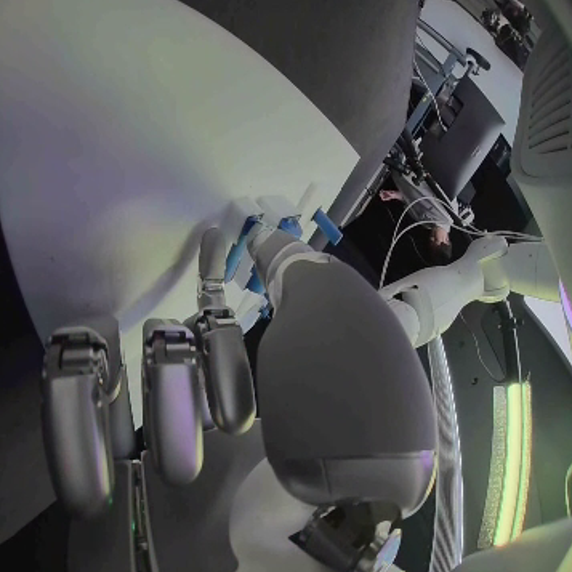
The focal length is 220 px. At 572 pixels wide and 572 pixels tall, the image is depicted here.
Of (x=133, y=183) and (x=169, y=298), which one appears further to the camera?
(x=169, y=298)

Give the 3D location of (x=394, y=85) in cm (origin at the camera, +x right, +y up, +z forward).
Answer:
(15.7, 21.7, 23.5)

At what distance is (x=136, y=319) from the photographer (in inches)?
4.17

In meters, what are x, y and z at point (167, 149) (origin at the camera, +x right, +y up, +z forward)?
(-0.042, 0.041, 0.065)

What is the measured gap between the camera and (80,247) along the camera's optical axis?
5.3cm

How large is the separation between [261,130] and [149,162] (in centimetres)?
6.1

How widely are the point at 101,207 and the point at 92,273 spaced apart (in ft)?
0.08

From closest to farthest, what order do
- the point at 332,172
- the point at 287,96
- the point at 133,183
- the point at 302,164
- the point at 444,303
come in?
the point at 133,183 → the point at 287,96 → the point at 302,164 → the point at 332,172 → the point at 444,303

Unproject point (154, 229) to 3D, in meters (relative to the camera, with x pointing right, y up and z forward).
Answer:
(-0.057, 0.021, 0.082)

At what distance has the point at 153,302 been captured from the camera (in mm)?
111

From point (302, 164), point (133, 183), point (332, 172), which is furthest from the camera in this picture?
point (332, 172)

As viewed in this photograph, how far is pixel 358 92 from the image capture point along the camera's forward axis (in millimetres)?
168

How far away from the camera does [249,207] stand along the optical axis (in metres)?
0.13

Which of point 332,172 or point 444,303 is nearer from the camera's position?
point 332,172

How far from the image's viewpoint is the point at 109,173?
50 millimetres

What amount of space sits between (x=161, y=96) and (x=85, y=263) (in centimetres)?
5.6

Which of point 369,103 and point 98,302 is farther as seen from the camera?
point 369,103

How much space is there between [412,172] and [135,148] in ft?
2.91

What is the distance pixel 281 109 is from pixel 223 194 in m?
0.05

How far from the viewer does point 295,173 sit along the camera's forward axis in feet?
0.54

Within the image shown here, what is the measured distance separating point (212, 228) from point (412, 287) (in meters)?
0.38

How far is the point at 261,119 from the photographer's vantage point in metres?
0.10

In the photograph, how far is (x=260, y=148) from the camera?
110mm
